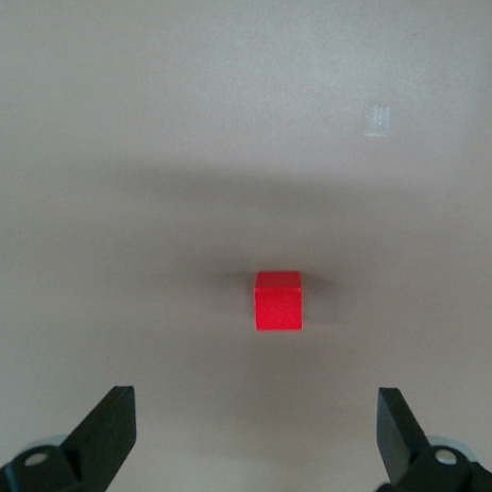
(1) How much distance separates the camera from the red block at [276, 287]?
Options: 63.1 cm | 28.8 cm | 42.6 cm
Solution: 42.6 cm
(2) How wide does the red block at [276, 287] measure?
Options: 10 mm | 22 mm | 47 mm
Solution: 47 mm
